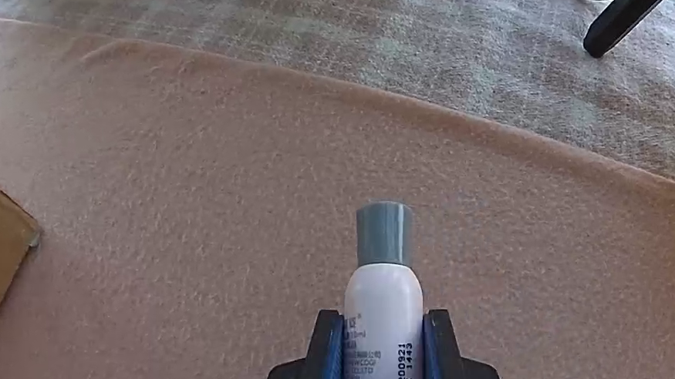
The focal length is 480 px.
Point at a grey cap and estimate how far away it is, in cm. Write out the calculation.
Position in the image: (386, 224)
Edge pixels: (384, 201), (384, 263)
Apparent size = 263 - 201 = 62 px
Real size ≈ 1.6 cm
Depth = focal length · real size / apparent size = 480 · 1.6 / 62 = 12.4 cm
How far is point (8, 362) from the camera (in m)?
0.151
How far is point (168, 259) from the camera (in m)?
0.173
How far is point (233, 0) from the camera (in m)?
0.242
